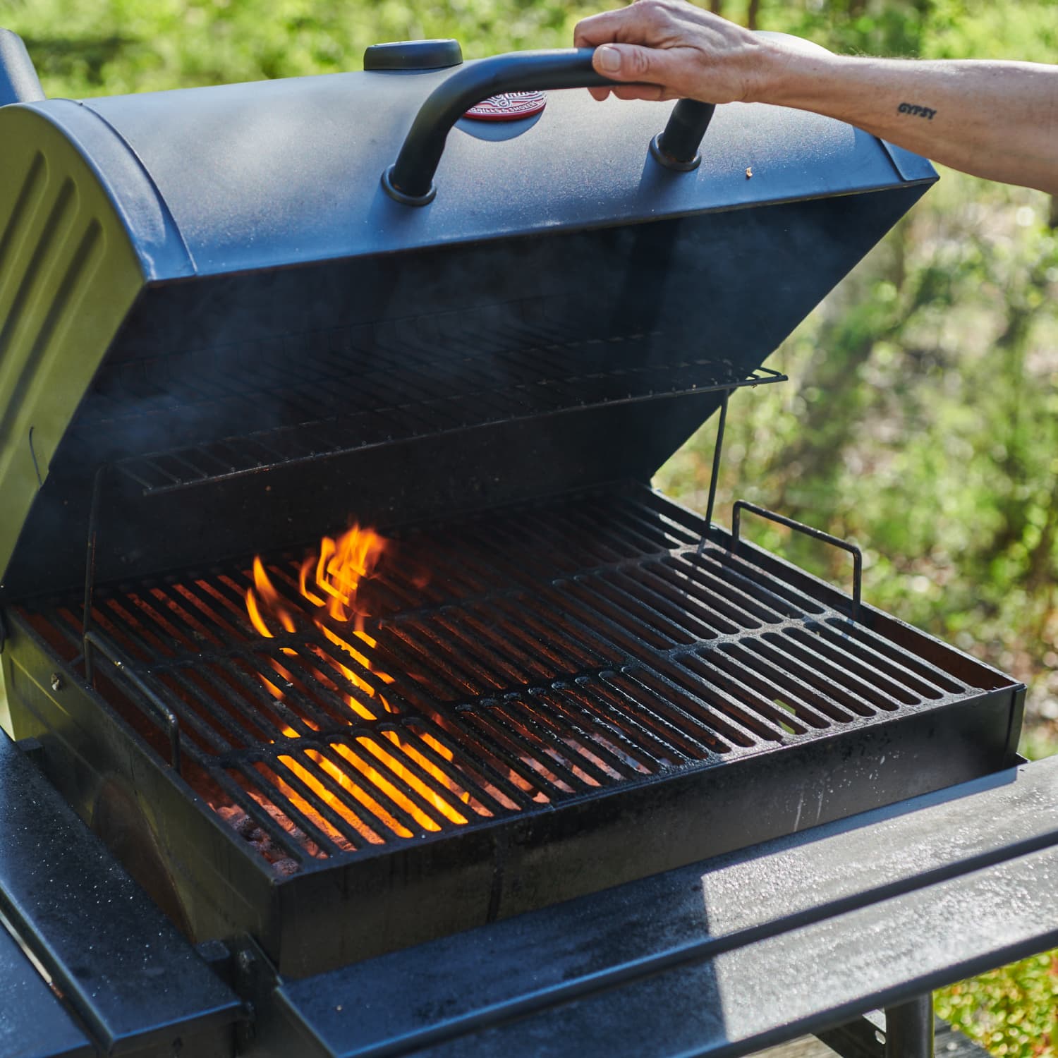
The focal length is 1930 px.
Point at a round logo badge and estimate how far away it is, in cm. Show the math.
Pixel: (508, 107)
Edges: (463, 116), (546, 99)
Span in the image = √((546 - 463)² + (116 - 99)²) = 85 px
Physical span ≈ 6.7 cm
Distance = focal length × physical span / span in the image = 1930 × 6.7 / 85 = 152.1 cm
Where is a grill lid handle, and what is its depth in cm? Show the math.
Pixel: (522, 80)
Edges: (408, 133), (712, 105)
Span in the image = √((712 - 408)² + (133 - 105)²) = 305 px
Physical span ≈ 22.6 cm
Distance = focal length × physical span / span in the image = 1930 × 22.6 / 305 = 143.0 cm
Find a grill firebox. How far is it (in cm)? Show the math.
Pixel: (520, 714)
Edges: (61, 781), (1016, 685)
Span in the image = √((1016 - 61)² + (781 - 685)²) = 960 px
Physical span ≈ 80.4 cm
Distance = focal length × physical span / span in the image = 1930 × 80.4 / 960 = 161.6 cm
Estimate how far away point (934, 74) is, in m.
1.536
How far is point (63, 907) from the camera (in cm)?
142.0
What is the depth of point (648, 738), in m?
1.578
